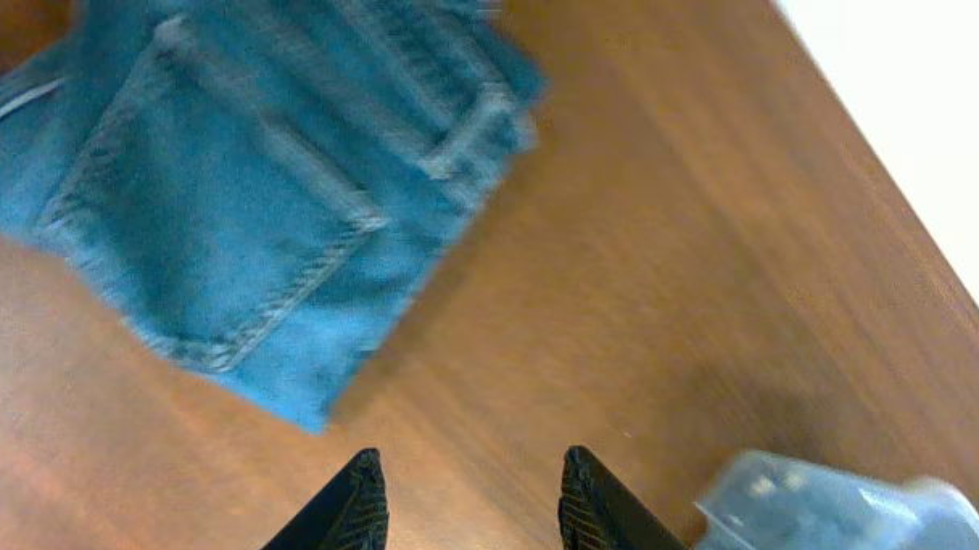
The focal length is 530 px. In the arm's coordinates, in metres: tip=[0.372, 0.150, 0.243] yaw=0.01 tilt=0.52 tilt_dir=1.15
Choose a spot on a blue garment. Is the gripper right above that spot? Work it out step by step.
Blue garment: at (245, 150)
Spot straight below the gripper: (385, 345)
Offset right in the picture ≈ -0.080 m
Offset up in the picture ≈ 0.111 m
Picture right, in the arm's axes = (cos(yaw), sin(yaw)) = (cos(0.01), sin(0.01)) = (1.000, 0.010)
Picture up, in the arm's axes = (-sin(yaw), cos(yaw)) = (-0.010, 1.000)
Move = offset right × picture right + offset up × picture up = -0.080 × (1.000, 0.010) + 0.111 × (-0.010, 1.000) = (-0.081, 0.110) m
New position = tip + move = (0.372, 0.150) + (-0.081, 0.110) = (0.291, 0.260) m
Length of the move = √((-0.081)² + 0.110²) = 0.137 m
Lined up (within 0.02 m)? 0.137 ≥ 0.02, so no
